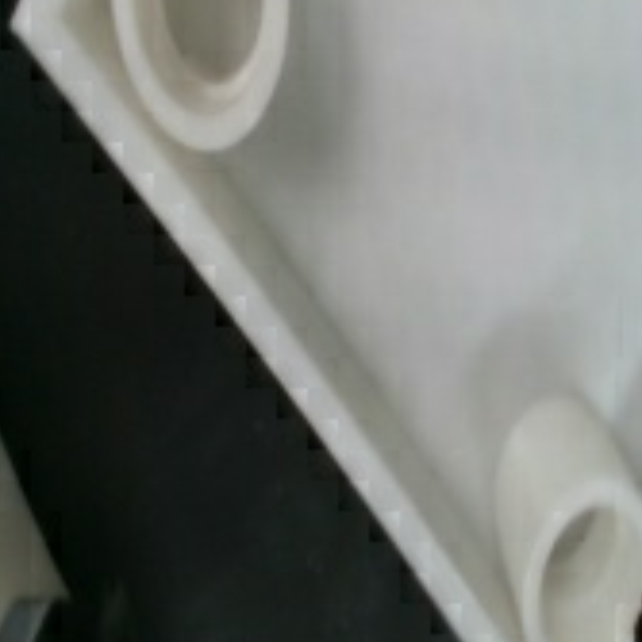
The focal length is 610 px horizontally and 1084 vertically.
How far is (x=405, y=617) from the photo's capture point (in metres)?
0.176

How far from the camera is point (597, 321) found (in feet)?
0.514

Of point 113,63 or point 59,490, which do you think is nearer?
point 113,63

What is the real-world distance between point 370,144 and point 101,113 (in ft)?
0.203

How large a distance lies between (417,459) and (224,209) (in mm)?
65

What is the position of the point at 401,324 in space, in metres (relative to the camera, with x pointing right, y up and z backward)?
(0.021, -0.001, -0.156)

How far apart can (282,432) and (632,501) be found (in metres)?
0.086

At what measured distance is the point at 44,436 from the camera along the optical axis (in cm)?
16.3

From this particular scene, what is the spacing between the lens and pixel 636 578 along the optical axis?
0.145 meters

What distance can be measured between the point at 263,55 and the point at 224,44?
0.022 meters

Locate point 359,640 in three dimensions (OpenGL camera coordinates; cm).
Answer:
(1.1, -5.2, -17.7)

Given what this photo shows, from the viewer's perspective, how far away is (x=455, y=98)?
14.6 cm

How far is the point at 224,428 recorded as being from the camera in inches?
6.44

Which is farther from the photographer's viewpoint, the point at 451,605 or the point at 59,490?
the point at 59,490

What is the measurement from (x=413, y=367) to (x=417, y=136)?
0.112 feet

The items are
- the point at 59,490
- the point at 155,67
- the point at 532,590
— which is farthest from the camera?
the point at 59,490

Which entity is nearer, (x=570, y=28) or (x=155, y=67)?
(x=155, y=67)

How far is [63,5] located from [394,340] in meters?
0.086

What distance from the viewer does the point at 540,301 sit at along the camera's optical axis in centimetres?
15.6

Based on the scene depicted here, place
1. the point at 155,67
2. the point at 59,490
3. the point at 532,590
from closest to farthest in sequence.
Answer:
the point at 155,67, the point at 532,590, the point at 59,490

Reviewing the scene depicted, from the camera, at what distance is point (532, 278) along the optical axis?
0.155m

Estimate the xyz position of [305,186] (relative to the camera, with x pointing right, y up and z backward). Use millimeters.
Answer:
(-4, 19, -149)

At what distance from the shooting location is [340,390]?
137 millimetres
